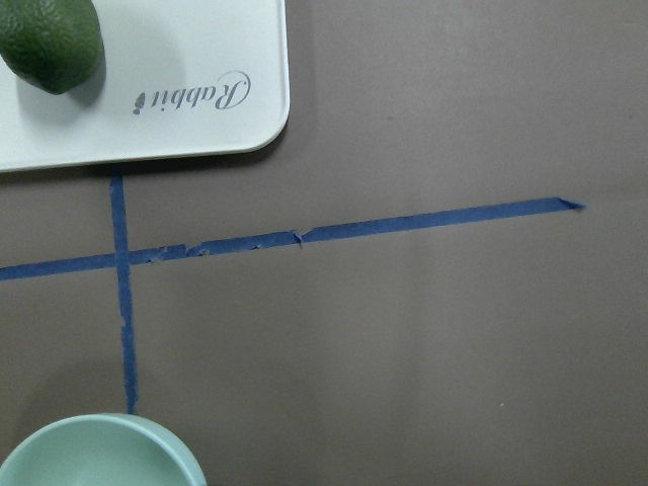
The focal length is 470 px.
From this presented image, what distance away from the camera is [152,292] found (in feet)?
1.097

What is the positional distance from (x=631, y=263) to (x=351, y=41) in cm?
24.7

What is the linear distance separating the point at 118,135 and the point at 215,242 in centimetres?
10.6

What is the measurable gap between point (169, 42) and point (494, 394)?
34.1 cm

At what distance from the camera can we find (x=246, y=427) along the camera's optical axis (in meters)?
0.321

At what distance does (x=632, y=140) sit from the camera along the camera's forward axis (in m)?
0.319

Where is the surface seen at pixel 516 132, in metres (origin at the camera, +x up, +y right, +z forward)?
(0.076, 0.133, 0.325)

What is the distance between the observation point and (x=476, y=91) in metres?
0.330

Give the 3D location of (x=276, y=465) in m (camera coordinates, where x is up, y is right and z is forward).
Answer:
(-0.152, -0.033, 0.318)

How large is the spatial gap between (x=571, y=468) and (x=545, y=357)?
0.237 feet

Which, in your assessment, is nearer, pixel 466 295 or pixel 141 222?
pixel 466 295

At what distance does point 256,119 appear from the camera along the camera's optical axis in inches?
13.18

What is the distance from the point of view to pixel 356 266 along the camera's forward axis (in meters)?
0.325

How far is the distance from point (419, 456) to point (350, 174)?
0.644 feet

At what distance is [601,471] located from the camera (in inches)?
11.89

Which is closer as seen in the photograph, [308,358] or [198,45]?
[308,358]

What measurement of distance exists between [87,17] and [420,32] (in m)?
0.231

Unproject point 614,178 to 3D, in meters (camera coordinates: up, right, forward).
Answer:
(0.043, 0.196, 0.318)

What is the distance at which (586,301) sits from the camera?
1.025 ft

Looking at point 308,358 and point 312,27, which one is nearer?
point 308,358

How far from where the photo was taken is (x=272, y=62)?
339 mm
